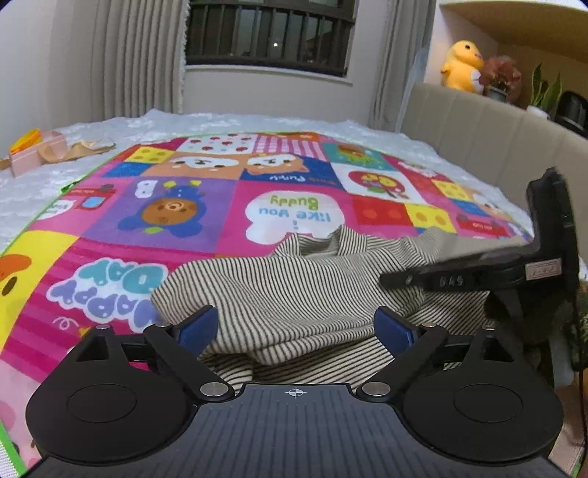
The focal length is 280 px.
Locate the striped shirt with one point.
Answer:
(294, 294)

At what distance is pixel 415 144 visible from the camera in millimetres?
1101

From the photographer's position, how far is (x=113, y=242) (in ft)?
0.950

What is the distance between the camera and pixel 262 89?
6.056 ft

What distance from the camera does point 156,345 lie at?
7.7 centimetres

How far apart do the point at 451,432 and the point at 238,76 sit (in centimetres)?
217.9

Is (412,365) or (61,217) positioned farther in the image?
(61,217)

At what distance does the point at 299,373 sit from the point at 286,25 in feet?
7.613

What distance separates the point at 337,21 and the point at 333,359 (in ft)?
7.855

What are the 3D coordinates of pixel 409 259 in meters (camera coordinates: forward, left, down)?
(0.284, -0.126, 0.018)

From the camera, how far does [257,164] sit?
1.833ft

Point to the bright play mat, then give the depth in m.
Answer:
[205, 220], 0.358 m

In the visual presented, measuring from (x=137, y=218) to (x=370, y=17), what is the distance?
90.98 inches

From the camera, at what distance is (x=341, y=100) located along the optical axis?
1984 millimetres

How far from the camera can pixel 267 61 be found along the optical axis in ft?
5.787

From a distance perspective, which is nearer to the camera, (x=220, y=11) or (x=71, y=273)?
(x=71, y=273)

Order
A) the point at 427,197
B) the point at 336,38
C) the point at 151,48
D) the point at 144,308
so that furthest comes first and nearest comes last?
the point at 336,38, the point at 151,48, the point at 427,197, the point at 144,308

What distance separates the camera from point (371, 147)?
87.2cm

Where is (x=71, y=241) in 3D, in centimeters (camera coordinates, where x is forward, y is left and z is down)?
(26.8, 28.7, -0.2)
